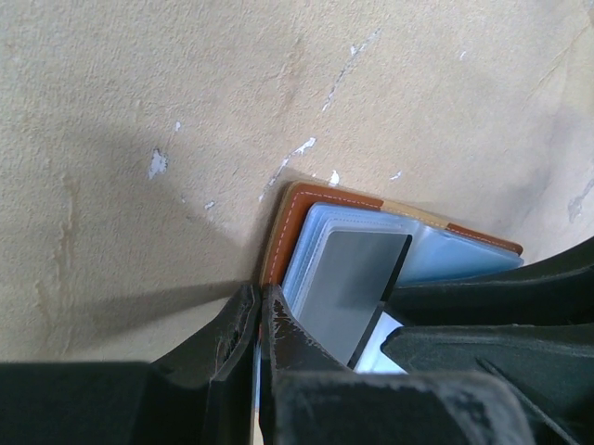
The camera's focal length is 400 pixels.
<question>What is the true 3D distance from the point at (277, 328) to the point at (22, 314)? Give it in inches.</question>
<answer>2.9 inches.</answer>
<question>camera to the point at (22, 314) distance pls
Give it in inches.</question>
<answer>4.3 inches.</answer>
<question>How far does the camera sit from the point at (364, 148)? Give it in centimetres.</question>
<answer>16.2 centimetres.</answer>
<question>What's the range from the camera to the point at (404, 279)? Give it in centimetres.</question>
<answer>19.7 centimetres.</answer>
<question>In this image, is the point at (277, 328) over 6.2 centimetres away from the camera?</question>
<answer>Yes.</answer>
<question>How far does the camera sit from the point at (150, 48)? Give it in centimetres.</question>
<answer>10.2 centimetres.</answer>
